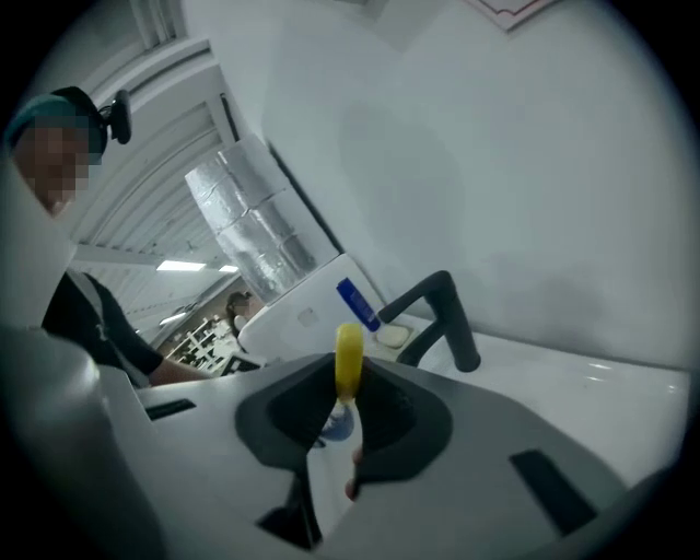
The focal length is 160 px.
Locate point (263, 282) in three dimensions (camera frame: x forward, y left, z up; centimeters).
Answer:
(56.8, 32.4, -2.1)

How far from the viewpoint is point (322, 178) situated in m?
0.441

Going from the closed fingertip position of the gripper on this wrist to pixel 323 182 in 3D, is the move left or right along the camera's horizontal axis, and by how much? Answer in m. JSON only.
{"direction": "left", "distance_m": 0.075}

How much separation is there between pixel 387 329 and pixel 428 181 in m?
0.348

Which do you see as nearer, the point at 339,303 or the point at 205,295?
the point at 339,303

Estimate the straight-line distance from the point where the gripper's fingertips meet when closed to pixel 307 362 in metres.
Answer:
0.025

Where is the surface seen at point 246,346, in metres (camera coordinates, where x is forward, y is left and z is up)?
(0.479, 0.351, -0.233)

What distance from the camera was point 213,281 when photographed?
3.930 metres

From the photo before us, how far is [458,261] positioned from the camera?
248 millimetres

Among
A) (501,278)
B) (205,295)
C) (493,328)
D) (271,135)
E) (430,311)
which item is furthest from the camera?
(205,295)

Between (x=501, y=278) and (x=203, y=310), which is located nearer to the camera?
(x=501, y=278)

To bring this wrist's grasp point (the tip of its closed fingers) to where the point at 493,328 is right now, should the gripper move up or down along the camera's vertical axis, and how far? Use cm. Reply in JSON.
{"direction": "down", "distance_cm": 4.4}

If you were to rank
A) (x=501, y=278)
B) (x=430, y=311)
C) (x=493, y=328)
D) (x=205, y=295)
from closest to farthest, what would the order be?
(x=501, y=278) < (x=493, y=328) < (x=430, y=311) < (x=205, y=295)

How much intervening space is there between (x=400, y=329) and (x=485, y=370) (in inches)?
8.22

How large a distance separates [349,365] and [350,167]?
0.370 m

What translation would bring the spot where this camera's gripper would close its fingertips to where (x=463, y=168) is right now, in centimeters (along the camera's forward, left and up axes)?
(5.1, -14.4, 18.5)

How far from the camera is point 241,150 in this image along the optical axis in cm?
52.0

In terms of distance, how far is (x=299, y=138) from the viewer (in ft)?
1.261

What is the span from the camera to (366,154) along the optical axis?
26.3 centimetres

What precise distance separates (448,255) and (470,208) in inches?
3.75

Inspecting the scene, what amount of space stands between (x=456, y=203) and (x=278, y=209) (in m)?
0.595

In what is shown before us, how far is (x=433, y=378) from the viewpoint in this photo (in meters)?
0.070

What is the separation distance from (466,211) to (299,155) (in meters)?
0.518

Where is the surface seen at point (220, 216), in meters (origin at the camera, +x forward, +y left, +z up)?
(0.512, 0.497, 0.233)

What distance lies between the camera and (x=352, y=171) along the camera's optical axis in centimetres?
32.3

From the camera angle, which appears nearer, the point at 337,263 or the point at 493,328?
the point at 493,328

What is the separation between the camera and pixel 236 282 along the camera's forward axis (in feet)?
13.914
